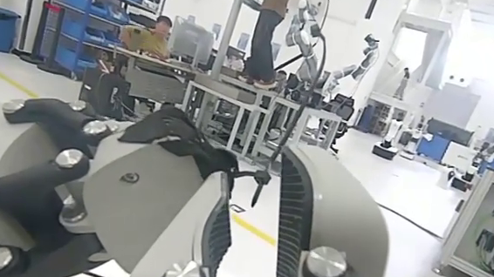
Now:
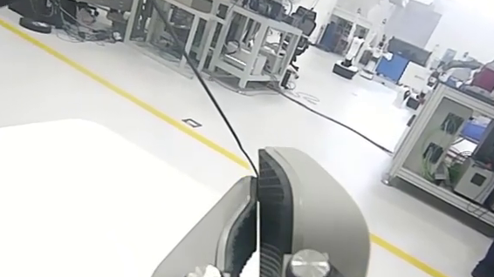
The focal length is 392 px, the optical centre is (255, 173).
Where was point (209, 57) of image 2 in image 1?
[252, 143]
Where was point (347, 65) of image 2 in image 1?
[387, 146]
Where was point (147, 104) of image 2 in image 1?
hidden
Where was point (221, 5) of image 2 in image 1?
[264, 97]
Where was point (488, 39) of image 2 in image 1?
out of view
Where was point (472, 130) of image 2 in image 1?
out of view
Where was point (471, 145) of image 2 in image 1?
out of view
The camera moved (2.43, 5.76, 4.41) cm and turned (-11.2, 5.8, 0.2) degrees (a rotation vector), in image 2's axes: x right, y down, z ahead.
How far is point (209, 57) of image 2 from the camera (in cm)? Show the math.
In image 1: (252, 143)
Lens distortion: small
Corrected for the turn = (252, 143) rotated by (11.2, -5.8, -0.2) degrees = (211, 63)
Shift in y = 63 - 57 = 6 px, too small to triangulate
Depth ≈ 427.6 cm
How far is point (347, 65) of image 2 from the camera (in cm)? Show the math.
In image 1: (387, 146)
Lens distortion: small
Corrected for the turn = (387, 146) rotated by (11.2, -5.8, -0.2) degrees = (347, 68)
Shift in y = 68 - 65 = 3 px, too small to triangulate
Depth ≈ 624.1 cm
